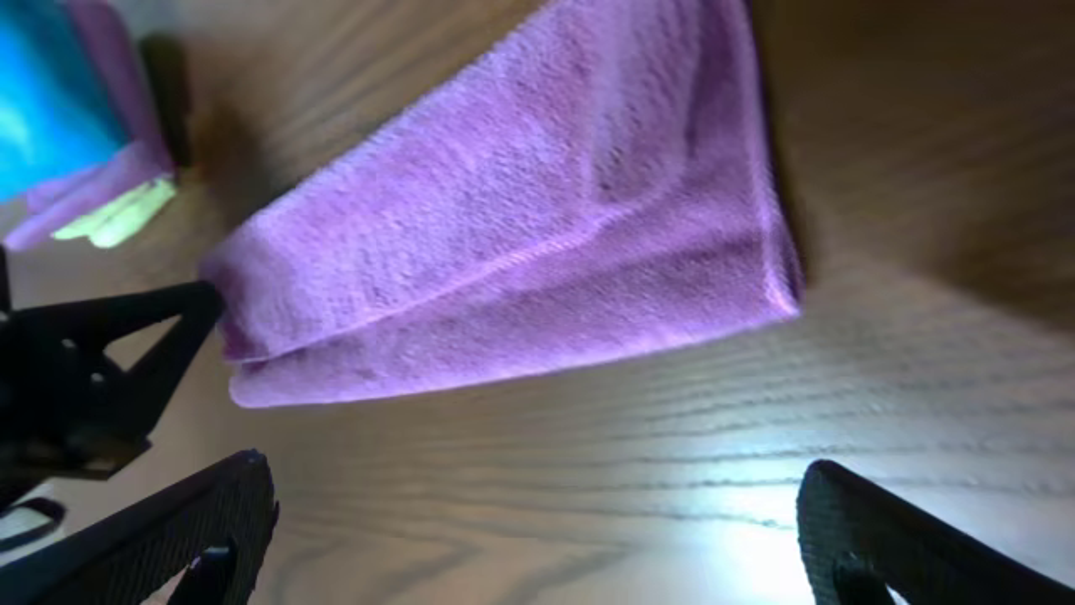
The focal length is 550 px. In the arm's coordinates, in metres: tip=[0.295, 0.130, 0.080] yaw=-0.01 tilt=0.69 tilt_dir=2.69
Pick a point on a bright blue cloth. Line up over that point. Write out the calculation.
Bright blue cloth: at (61, 131)
Spot straight below the gripper: (708, 381)
Error right in the image ≈ -0.363 m
Error up in the image ≈ 0.095 m
Image right, in the arm's axes = (cos(yaw), sin(yaw)) = (cos(-0.01), sin(-0.01)) = (1.000, -0.010)
Image up, in the arm's axes = (-sin(yaw), cos(yaw)) = (0.010, 1.000)
Move = error right * image right + error up * image up = -0.363 * (1.000, -0.010) + 0.095 * (0.010, 1.000) = (-0.362, 0.099) m
Goal = tip + move = (0.295, 0.130) + (-0.362, 0.099) = (-0.067, 0.229) m
Length of the move = sqrt((-0.362)^2 + 0.099^2) = 0.375 m
Lined up already (within 0.02 m)? 0.375 >= 0.02, so no
